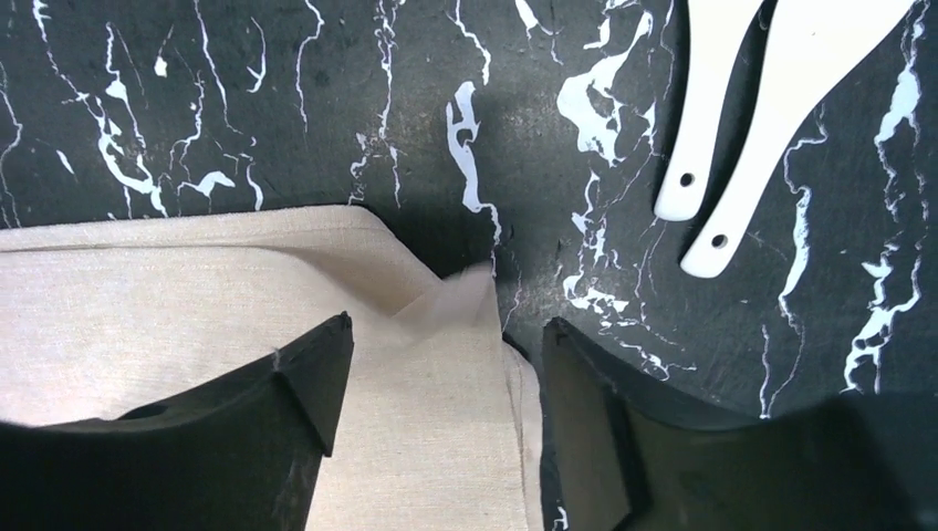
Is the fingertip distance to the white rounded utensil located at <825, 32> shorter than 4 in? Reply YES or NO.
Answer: NO
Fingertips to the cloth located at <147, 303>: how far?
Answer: 6.0 in
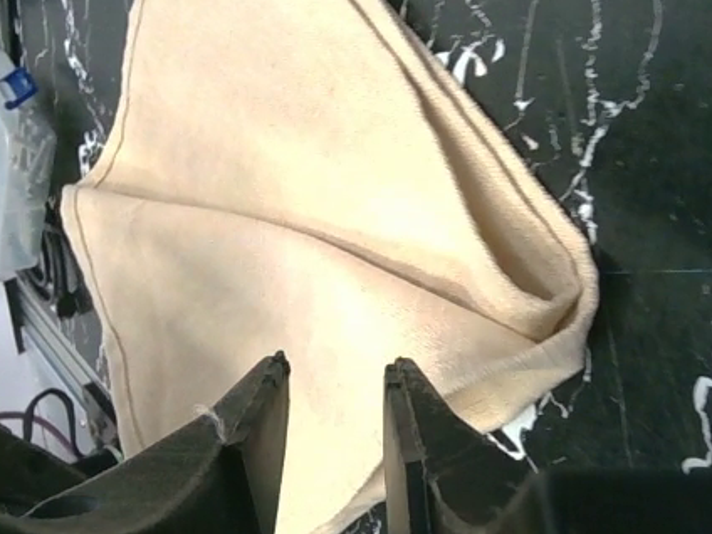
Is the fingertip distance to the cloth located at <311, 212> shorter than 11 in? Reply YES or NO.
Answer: YES
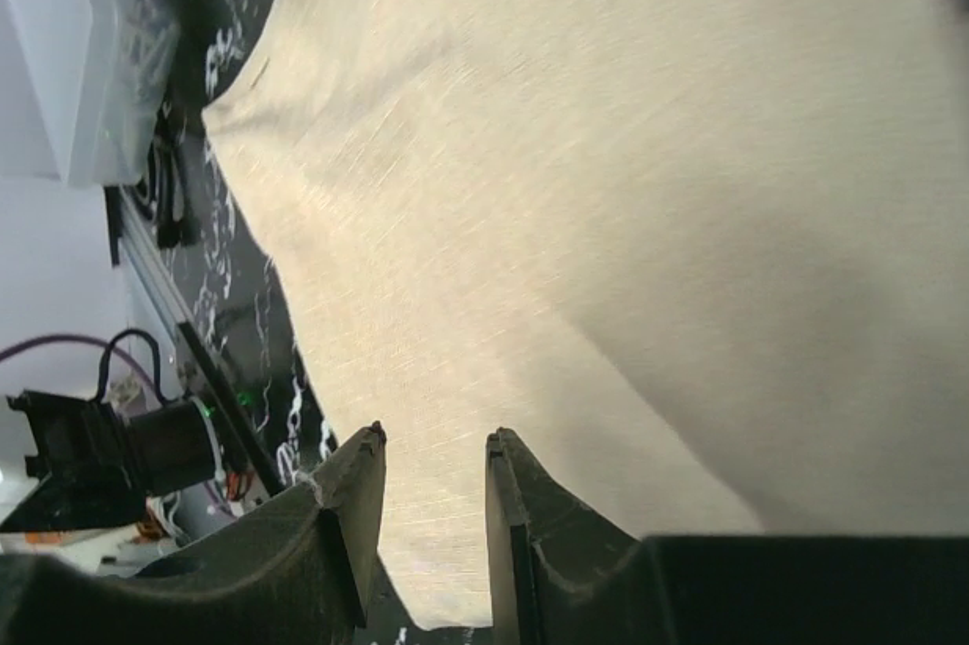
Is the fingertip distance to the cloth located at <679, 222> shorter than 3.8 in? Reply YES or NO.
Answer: YES
